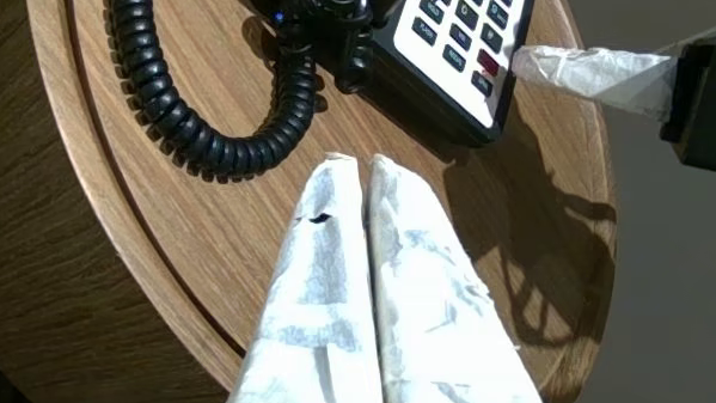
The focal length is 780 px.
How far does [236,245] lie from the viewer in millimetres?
300

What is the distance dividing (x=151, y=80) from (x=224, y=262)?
73 mm

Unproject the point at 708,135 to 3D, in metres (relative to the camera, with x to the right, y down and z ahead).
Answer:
(0.148, -0.027, 0.340)

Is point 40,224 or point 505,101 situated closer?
point 40,224

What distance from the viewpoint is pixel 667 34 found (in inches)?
43.05

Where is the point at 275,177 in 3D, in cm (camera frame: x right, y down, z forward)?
(-3.4, -0.9, 32.5)

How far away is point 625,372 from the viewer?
113.2cm

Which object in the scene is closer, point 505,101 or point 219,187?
point 219,187

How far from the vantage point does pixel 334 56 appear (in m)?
0.344

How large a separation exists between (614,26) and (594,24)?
0.036 metres

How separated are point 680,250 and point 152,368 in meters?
0.956

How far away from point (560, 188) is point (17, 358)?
34.1cm

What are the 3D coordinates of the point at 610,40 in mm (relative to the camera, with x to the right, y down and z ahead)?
(344, -218, 1091)

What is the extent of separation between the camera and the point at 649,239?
1.126 meters

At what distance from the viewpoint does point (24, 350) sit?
346 mm

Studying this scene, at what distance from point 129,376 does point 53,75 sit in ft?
0.412

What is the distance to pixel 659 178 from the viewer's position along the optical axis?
1128mm

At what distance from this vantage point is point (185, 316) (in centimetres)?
27.2

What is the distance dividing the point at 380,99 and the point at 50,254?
17.3 cm

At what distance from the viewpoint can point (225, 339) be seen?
0.287 meters

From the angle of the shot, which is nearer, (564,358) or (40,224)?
(40,224)
